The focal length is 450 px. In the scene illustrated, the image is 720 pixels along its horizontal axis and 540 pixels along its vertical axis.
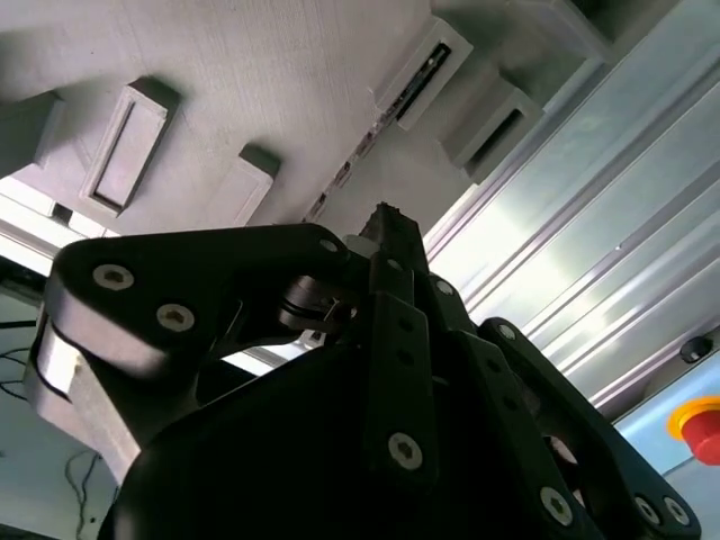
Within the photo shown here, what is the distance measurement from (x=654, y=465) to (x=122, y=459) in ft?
1.004

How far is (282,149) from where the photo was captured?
0.620 feet

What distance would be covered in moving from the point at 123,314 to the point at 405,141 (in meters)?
0.143

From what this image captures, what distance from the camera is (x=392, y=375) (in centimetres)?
8.0

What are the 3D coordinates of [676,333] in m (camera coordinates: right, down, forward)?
(0.182, 0.038, 0.252)

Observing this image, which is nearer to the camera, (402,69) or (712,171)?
(402,69)

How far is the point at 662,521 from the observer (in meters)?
0.080

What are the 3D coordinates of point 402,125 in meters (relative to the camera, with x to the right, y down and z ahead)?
(0.016, -0.050, 0.159)

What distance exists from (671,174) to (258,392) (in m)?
0.213

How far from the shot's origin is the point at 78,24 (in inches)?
6.41

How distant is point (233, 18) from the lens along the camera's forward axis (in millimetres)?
162

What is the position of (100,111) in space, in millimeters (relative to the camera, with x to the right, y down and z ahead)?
(-105, -63, 180)

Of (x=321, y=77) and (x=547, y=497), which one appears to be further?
(x=321, y=77)

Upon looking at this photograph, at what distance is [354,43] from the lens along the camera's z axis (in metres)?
0.167

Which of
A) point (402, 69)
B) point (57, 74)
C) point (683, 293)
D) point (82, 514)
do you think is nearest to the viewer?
point (402, 69)

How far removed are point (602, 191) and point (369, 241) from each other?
5.15 inches

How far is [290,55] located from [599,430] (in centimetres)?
15.8

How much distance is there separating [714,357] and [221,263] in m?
0.256

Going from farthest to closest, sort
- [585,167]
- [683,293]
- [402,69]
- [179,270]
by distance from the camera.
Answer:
[683,293] → [585,167] → [402,69] → [179,270]

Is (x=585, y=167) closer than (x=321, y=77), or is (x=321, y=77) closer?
(x=321, y=77)

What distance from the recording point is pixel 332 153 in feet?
0.623

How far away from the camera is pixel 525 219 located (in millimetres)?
213

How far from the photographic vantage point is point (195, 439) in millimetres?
61
